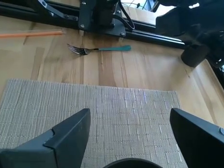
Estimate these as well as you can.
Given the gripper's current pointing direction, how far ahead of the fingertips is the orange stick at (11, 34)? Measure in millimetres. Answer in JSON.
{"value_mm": 266}
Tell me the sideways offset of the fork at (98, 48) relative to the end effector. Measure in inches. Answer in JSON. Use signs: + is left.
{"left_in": 2.4}
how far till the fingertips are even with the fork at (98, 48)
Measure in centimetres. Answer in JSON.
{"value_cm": 31.3}
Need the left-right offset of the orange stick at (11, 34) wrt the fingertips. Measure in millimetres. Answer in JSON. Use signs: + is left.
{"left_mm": 246}
